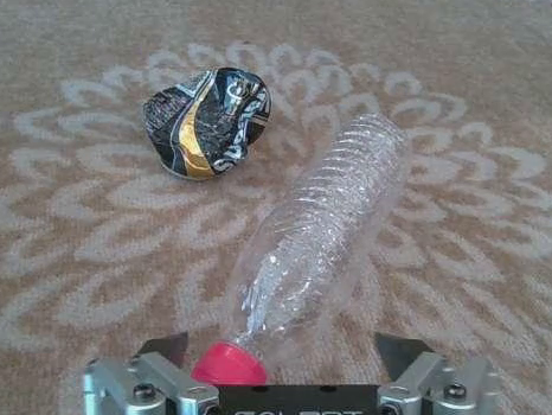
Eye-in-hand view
Q: Tell me the distance from the viewpoint to the small dark wrapper. Round it.
A: Approx. 33 centimetres.
Q: Ignore everything else; how wide is the small dark wrapper? Round it.
A: Approx. 9 centimetres.
